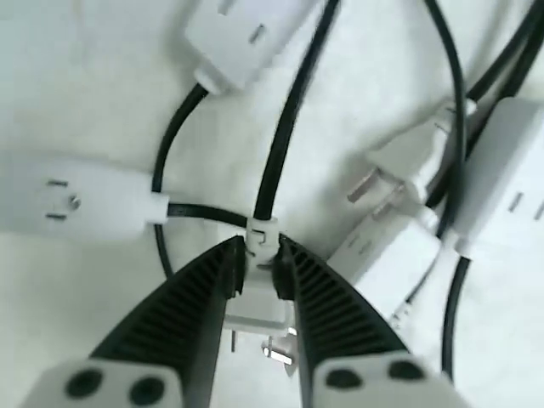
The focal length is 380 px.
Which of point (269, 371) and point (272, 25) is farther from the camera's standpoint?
point (269, 371)

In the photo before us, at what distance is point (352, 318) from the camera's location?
0.095 metres

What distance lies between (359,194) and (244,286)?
5.4 cm

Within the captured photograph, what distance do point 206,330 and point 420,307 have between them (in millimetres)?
110

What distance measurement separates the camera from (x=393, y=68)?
0.142m

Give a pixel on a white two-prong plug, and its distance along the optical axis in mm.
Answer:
(256, 310), 131 mm

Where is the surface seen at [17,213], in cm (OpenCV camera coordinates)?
(-10.7, 0.6, 16.6)

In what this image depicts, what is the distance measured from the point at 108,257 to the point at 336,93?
0.390 ft

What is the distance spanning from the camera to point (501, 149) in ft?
0.417

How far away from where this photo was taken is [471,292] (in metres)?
0.164

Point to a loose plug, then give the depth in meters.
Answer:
[407,161], 0.134 meters

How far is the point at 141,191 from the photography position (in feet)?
0.524

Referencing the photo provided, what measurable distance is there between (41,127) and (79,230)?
45 millimetres

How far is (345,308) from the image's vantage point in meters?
0.099

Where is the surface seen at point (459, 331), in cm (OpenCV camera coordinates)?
(8.4, 5.8, 17.0)

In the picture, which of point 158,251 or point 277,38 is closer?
point 277,38

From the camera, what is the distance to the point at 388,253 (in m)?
0.128

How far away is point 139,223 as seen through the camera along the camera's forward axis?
16.2 centimetres

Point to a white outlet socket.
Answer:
(71, 201)

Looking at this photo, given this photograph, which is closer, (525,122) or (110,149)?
(525,122)
